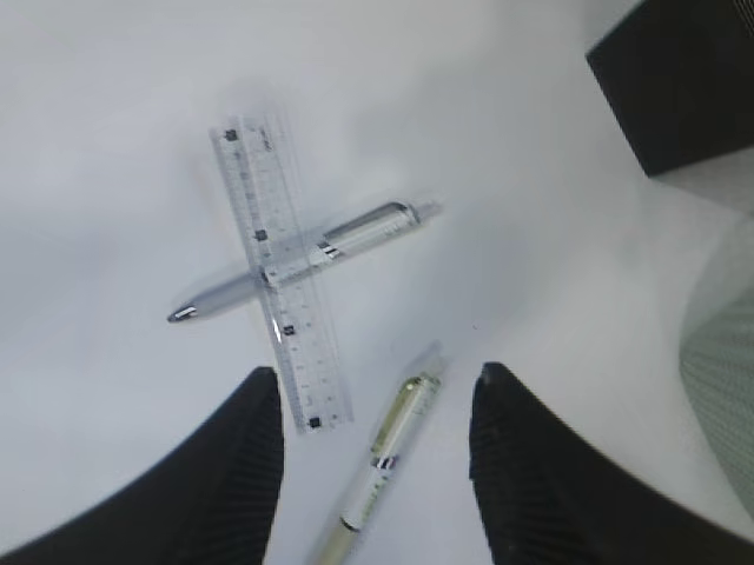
Should the jaws be shifted right to match up with the ruler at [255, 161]? Write 1 for yes and 0 for no. Answer: 0
i need the depth for the grey pen at [391, 220]
[inches] Answer: 11.7 inches
Is my end effector aligned on the grey pen at [391, 220] inside 0.6 inches? Write 1 for yes and 0 for no. Answer: 0
Given the gripper's current pointing direction, how far ahead of the fingertips is the ruler? [inches] Answer: 7.6 inches
